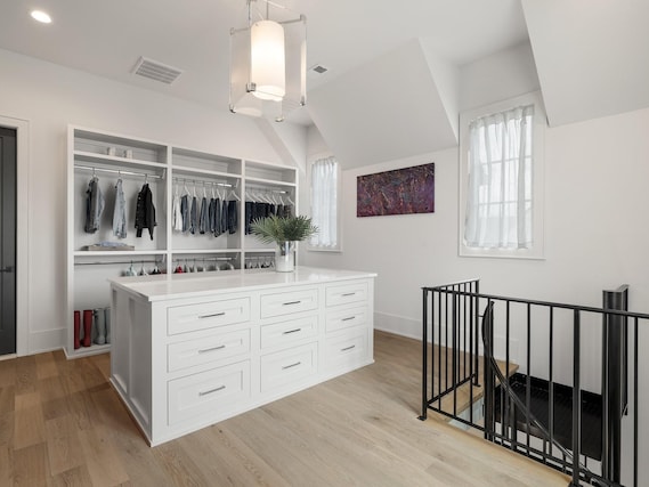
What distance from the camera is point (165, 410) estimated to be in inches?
75.2

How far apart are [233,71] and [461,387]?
9.80 feet

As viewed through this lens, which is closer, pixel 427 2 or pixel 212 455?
pixel 212 455

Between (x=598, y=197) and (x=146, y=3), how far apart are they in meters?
3.92

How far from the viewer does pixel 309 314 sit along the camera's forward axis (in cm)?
265

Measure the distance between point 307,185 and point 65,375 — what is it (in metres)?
3.90

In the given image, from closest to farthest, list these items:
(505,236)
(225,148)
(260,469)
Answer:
(260,469)
(505,236)
(225,148)

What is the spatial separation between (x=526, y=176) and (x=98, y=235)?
4479 mm

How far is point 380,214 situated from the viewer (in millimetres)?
4551

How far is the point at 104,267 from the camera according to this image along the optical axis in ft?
12.3

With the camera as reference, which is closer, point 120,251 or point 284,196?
point 120,251

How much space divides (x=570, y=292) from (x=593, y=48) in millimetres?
1921

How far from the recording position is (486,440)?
6.76 ft

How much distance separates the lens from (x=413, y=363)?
3.30 meters

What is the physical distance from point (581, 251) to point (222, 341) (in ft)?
9.83

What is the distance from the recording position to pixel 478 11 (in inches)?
110

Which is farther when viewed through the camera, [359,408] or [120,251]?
[120,251]

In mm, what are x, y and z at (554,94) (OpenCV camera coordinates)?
(1900, -1236, 2924)

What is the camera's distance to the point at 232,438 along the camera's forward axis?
1960 mm

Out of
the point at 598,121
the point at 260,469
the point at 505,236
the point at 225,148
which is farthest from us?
the point at 225,148

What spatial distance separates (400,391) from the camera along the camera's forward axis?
2.66 m

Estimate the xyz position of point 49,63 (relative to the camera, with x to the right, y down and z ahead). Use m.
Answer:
(-2.81, -1.84, 3.37)

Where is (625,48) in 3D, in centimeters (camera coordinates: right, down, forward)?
(214, -139, 254)
